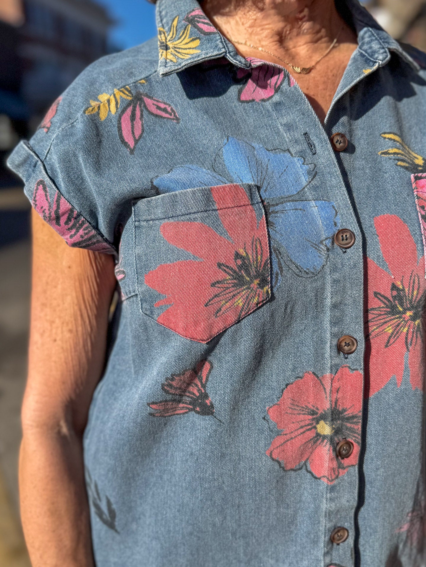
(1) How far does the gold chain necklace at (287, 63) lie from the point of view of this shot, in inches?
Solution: 23.3 inches.
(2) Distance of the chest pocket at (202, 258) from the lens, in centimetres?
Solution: 52.6 centimetres.
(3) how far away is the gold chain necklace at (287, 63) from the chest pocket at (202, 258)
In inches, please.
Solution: 8.7 inches.
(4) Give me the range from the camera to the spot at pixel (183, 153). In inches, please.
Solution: 20.9 inches.
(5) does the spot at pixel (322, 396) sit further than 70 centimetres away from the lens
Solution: No.
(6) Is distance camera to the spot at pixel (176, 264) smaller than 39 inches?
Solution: Yes.
